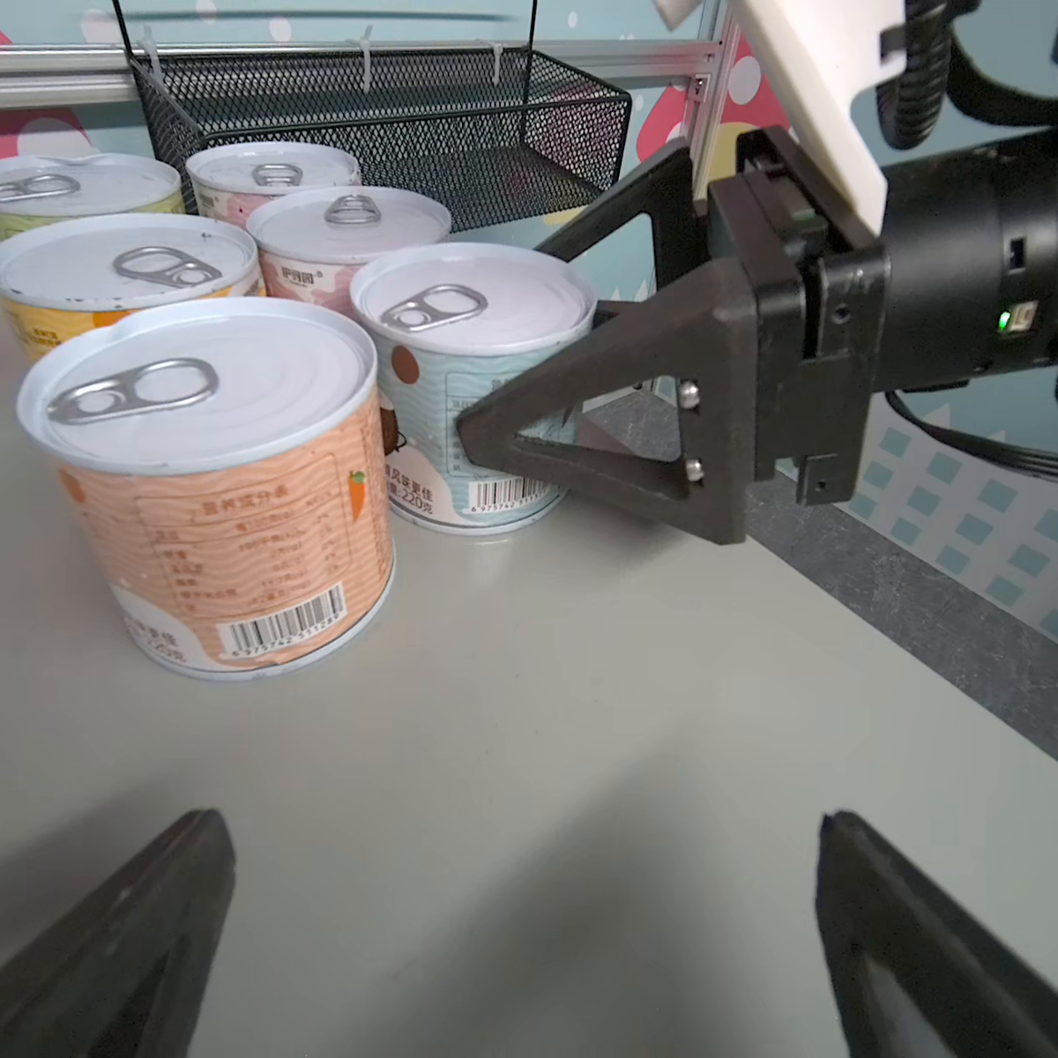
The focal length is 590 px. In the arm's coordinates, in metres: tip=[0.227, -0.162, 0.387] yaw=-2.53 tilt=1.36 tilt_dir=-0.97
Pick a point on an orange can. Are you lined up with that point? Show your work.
Orange can: pixel (203, 413)
Spot straight below the gripper: (505, 928)
Error right in the picture ≈ -0.069 m
Error up in the picture ≈ 0.071 m
Picture right, in the arm's axes = (cos(yaw), sin(yaw)) = (cos(-2.53), sin(-2.53)) = (-0.819, -0.574)
Picture up, in the arm's axes = (-sin(yaw), cos(yaw)) = (0.574, -0.819)
Move = error right * picture right + error up * picture up = -0.069 * (-0.819, -0.574) + 0.071 * (0.574, -0.819) = (0.097, -0.019) m
Goal = tip + move = (0.227, -0.162) + (0.097, -0.019) = (0.324, -0.181) m
Distance to move = sqrt(0.097^2 + (-0.019)^2) = 0.099 m
Lined up (within 0.02 m)? 0.099 >= 0.02, so no
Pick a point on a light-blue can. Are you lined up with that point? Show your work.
Light-blue can: pixel (467, 310)
Spot straight below the gripper: (505, 928)
Error right in the picture ≈ -0.014 m
Error up in the picture ≈ 0.128 m
Picture right, in the arm's axes = (cos(yaw), sin(yaw)) = (cos(-2.53), sin(-2.53)) = (-0.819, -0.574)
Picture up, in the arm's axes = (-sin(yaw), cos(yaw)) = (0.574, -0.819)
Move = error right * picture right + error up * picture up = -0.014 * (-0.819, -0.574) + 0.128 * (0.574, -0.819) = (0.085, -0.097) m
Goal = tip + move = (0.227, -0.162) + (0.085, -0.097) = (0.312, -0.259) m
Distance to move = sqrt(0.085^2 + (-0.097)^2) = 0.129 m
Lined up (within 0.02 m)? 0.129 >= 0.02, so no
